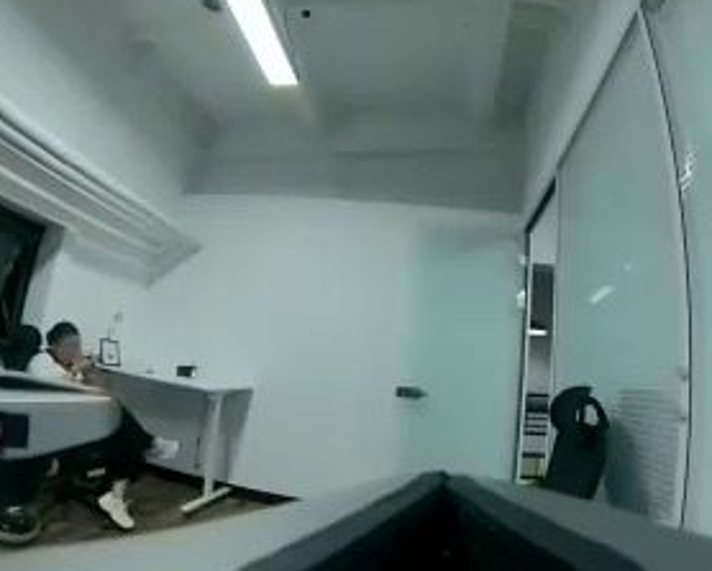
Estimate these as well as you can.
the point at (270, 180) distance from viewpoint ... 3.64 m.
which nearer the point at (633, 144) vs the point at (467, 457) ... The point at (633, 144).
camera range gap the point at (388, 70) over the point at (685, 410) ... 2.44 m.
closer: the point at (283, 11) or the point at (162, 480) ... The point at (283, 11).
the point at (685, 410) ↔ the point at (162, 480) distance ... 3.68 m.
true distance the point at (388, 70) to the point at (467, 457) ... 3.19 m.
